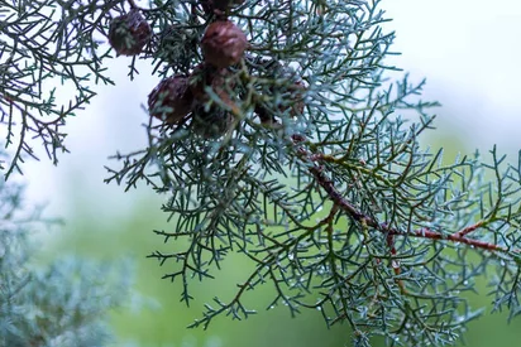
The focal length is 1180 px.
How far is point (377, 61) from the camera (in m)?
0.634
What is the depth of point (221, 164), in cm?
61.0
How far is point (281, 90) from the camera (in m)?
0.580
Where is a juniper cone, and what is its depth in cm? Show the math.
Position in the image: (223, 44)
Edges: (214, 64), (233, 24)
Apparent span = √((233 − 214)² + (64 − 24)²) = 44 px
Real span ≈ 2.1 cm
Distance = focal length × real span / apparent span = 1180 × 2.1 / 44 = 56.3 cm
